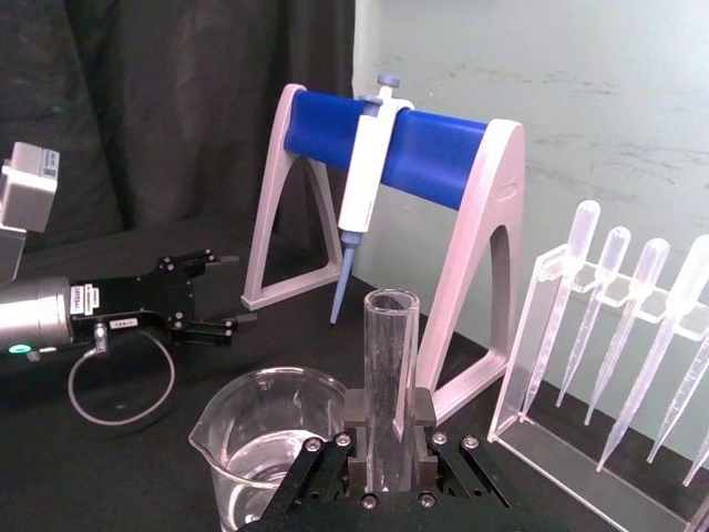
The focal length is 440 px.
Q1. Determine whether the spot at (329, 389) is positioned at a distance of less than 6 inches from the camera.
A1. no

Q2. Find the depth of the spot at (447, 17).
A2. 28.6 inches

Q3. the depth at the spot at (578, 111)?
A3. 24.8 inches

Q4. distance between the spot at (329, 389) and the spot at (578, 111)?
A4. 22.5 inches

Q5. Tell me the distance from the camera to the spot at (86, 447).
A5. 14.9 inches

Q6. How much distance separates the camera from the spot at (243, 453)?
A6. 12.2 inches

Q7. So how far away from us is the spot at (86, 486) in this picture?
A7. 13.6 inches

